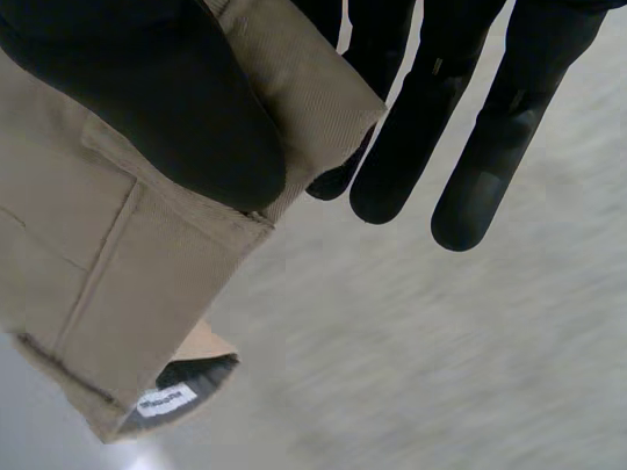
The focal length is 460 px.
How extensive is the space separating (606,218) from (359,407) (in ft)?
1.171

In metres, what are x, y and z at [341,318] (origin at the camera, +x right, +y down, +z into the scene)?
(0.033, 0.096, 0.528)

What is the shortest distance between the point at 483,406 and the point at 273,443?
0.791 feet

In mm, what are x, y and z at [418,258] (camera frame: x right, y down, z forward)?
(122, 27, 528)

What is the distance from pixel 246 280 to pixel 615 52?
1.685 ft

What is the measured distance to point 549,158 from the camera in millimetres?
528

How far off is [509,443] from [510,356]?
96 millimetres

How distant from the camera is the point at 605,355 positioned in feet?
1.654

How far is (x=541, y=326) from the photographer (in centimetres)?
51.2

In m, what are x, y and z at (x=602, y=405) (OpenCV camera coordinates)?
(0.321, 0.190, 0.499)

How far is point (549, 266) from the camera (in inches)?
20.36

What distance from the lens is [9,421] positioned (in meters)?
0.361

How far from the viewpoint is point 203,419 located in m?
0.528

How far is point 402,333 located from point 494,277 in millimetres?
123

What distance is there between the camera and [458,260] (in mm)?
525

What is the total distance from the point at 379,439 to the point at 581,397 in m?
0.230

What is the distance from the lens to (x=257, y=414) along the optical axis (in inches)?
20.64

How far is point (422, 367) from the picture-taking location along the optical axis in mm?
517
